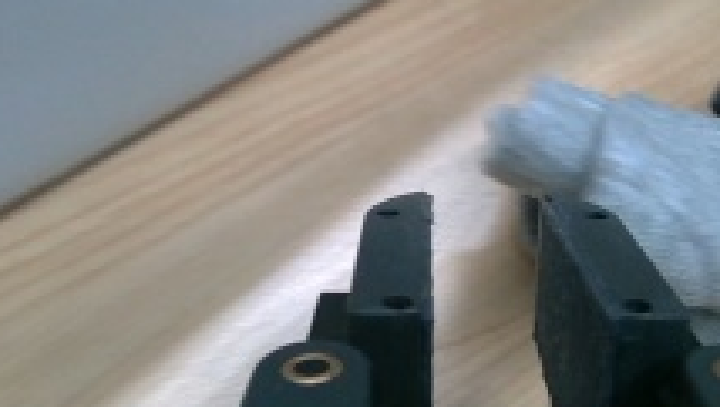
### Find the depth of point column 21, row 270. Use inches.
5.2 inches.

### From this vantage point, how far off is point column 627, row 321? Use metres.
0.069 metres.

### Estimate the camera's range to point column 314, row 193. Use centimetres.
14.7 centimetres.

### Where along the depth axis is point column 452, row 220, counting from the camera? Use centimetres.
14.6 centimetres.

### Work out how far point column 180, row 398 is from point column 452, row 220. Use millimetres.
61 millimetres.

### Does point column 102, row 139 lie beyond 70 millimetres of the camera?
Yes.

